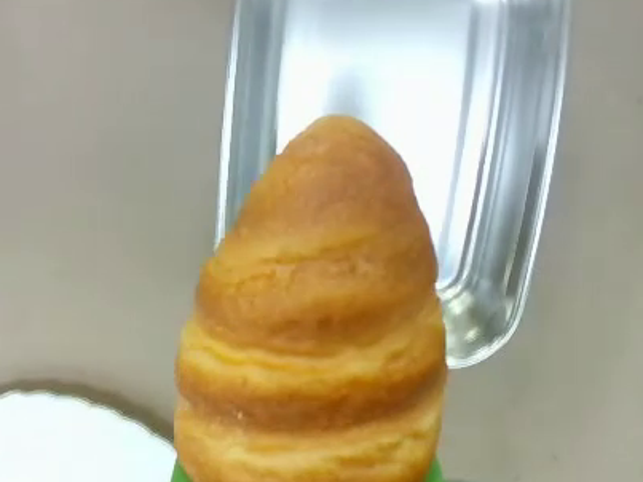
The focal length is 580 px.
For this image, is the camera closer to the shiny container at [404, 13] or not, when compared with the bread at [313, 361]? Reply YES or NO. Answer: NO
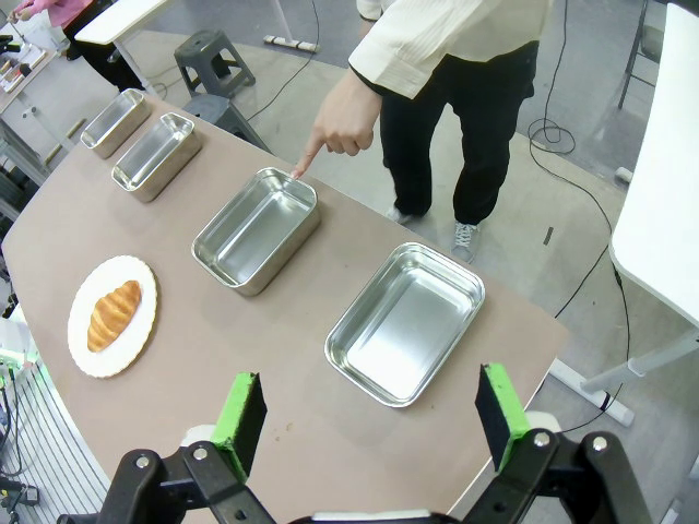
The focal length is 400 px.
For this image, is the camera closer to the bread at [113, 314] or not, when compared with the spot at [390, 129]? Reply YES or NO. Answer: YES
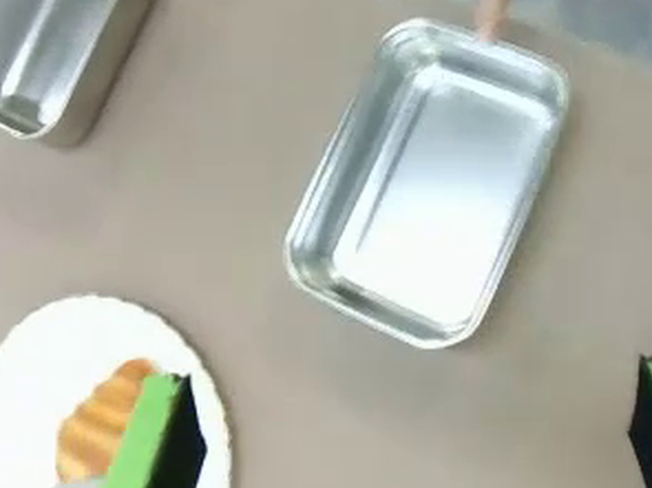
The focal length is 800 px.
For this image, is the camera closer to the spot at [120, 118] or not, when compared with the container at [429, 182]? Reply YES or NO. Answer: NO
